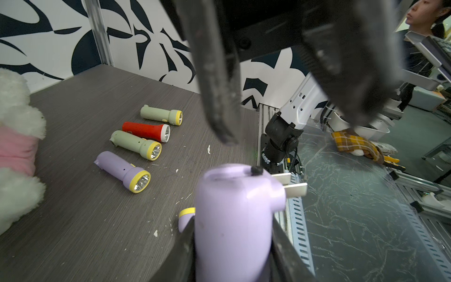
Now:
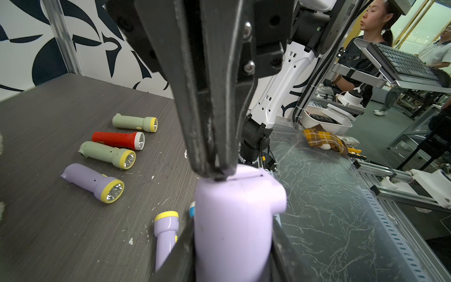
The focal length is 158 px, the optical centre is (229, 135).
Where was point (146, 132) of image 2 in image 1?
[172, 125]
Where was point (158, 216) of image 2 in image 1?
[182, 211]
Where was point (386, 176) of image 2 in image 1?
[430, 192]
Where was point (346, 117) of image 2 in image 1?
[383, 121]
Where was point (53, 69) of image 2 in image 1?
[89, 60]
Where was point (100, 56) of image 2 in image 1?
[131, 48]
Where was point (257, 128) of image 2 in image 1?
[285, 127]
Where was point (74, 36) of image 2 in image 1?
[108, 28]
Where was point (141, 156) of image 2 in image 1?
[166, 149]
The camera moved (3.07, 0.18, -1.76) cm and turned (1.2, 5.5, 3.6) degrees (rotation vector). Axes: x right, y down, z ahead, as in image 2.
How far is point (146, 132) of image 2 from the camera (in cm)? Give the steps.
Match in image 1: (172, 125)
Lens distortion: small
Corrected for the turn = (172, 125) rotated by (-1.2, -5.5, -3.6) degrees = (154, 132)
Parallax in x = 154 - 146 = 8 px, too small to triangulate
Depth ≈ 51.7 cm
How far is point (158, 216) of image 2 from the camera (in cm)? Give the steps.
Match in image 1: (182, 211)
Lens distortion: small, but non-square pixels can throw off triangulation
Depth ≈ 30.5 cm
